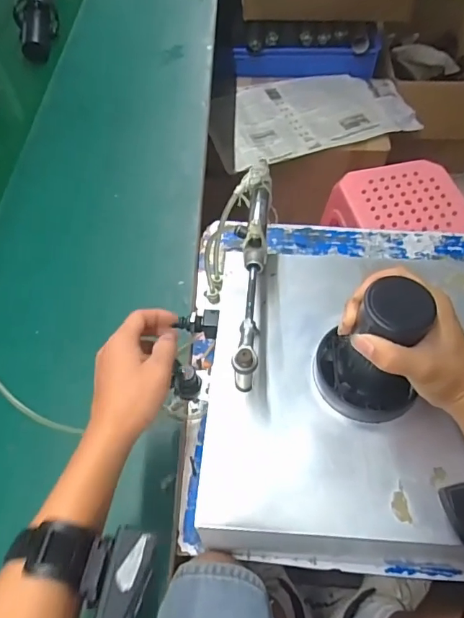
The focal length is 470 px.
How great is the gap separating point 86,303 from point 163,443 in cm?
25.4

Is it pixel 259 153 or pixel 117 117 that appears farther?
pixel 259 153

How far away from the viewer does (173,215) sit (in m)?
0.801

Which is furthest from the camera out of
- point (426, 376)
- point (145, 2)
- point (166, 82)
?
point (145, 2)

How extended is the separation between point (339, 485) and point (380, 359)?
0.129 metres

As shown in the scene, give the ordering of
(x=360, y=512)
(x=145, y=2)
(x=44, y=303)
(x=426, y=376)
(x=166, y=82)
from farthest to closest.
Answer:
1. (x=145, y=2)
2. (x=166, y=82)
3. (x=44, y=303)
4. (x=360, y=512)
5. (x=426, y=376)

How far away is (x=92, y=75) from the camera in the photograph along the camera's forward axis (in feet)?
3.574

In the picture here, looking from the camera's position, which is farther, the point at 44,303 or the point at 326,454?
the point at 44,303

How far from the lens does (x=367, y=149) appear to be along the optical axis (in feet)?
4.782

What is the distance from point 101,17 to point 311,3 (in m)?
0.709

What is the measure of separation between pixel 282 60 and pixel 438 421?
60.02 inches

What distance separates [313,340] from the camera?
492 mm

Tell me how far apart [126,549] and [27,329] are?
1.409 ft

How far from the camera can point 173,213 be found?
31.61 inches

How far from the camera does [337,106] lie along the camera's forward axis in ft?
5.117

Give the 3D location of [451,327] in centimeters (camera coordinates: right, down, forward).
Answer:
(17.5, 1.5, 37.7)

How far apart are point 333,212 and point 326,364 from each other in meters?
0.870

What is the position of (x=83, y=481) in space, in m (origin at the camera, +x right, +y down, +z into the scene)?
(-0.109, 0.127, 0.348)

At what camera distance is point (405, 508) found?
0.396 m

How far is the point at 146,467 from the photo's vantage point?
55.7cm

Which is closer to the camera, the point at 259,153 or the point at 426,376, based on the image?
the point at 426,376

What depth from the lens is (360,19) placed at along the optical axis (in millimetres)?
1571

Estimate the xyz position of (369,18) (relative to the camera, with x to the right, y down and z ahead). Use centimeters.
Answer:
(46.2, -97.3, 158.2)
